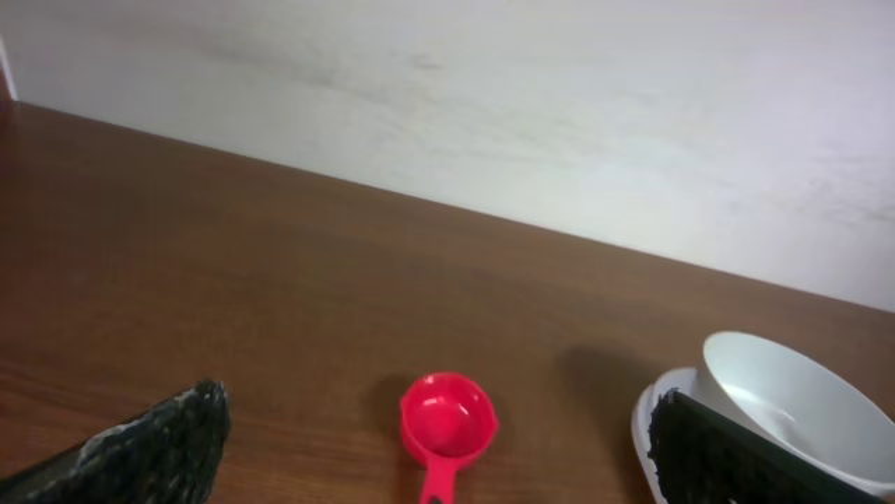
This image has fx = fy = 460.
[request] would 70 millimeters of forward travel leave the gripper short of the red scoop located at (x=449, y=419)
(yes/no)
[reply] yes
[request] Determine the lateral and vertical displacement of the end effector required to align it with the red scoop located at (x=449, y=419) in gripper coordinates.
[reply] 1 millimeter right, then 158 millimeters down
